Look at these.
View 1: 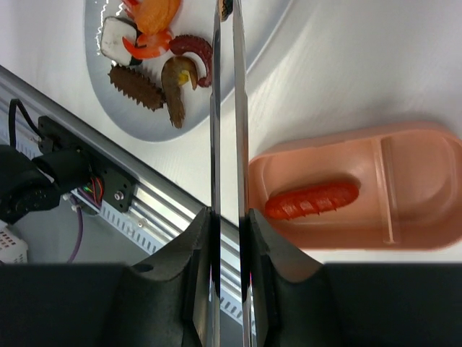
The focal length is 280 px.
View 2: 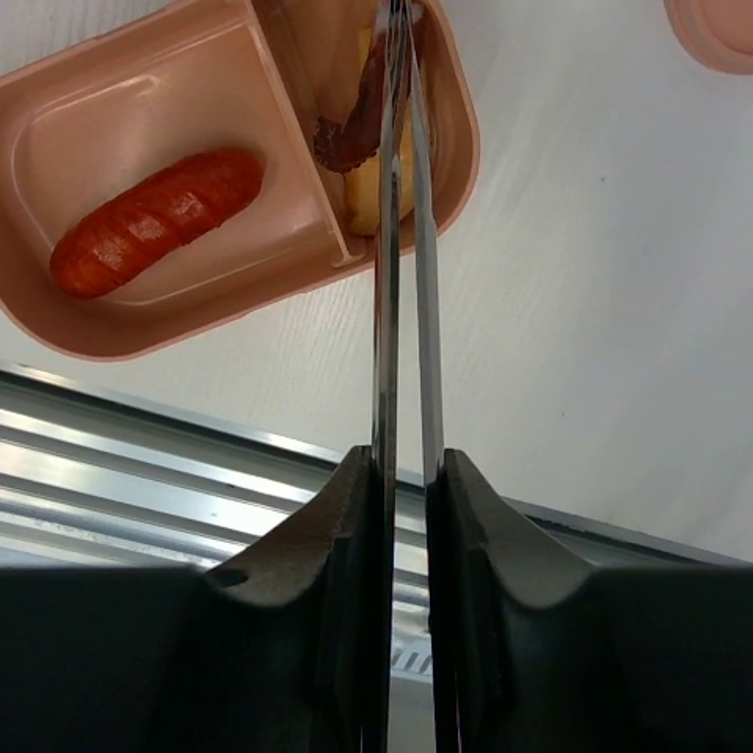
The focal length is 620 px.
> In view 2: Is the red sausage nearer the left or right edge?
left
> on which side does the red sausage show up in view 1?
right
